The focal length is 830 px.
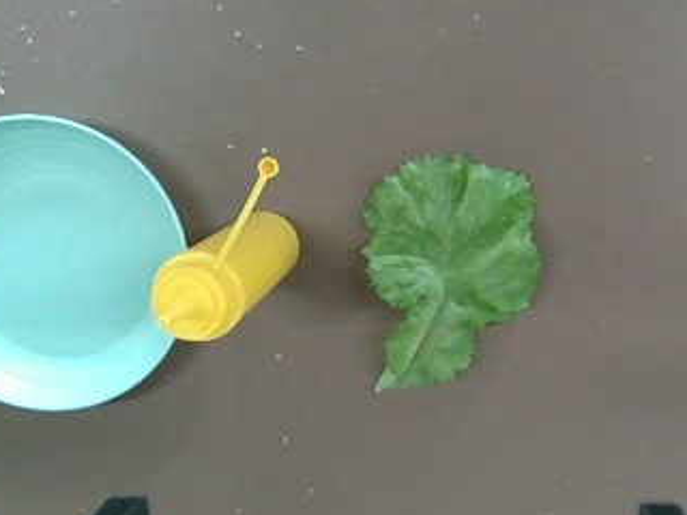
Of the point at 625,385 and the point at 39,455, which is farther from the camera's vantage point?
the point at 39,455

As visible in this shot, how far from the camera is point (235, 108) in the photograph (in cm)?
55.7

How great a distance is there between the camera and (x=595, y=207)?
1.749ft

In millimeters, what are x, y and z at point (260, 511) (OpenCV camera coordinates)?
(-57, 181, 615)

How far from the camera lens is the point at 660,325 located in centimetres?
54.2

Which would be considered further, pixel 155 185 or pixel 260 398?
pixel 260 398

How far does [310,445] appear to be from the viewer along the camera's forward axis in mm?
599

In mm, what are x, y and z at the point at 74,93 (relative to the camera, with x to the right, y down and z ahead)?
(-176, -109, 572)

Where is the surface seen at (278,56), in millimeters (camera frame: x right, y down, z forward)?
(-41, -131, 546)

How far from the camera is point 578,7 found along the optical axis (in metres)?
0.509

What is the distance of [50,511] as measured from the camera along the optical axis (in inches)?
25.19

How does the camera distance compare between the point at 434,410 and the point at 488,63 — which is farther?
the point at 434,410

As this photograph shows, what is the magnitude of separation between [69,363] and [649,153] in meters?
0.418

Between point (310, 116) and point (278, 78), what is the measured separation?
0.032 meters

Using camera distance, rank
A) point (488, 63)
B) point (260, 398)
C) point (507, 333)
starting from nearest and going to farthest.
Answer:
1. point (488, 63)
2. point (507, 333)
3. point (260, 398)

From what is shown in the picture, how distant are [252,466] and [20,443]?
0.167 meters

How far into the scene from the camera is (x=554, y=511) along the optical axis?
1.906ft

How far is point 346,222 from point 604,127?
181 mm

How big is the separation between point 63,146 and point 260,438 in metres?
0.238

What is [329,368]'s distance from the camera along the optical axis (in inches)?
23.03

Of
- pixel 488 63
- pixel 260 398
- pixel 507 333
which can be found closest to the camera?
pixel 488 63

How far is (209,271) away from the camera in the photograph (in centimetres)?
42.5

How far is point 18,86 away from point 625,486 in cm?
49.5
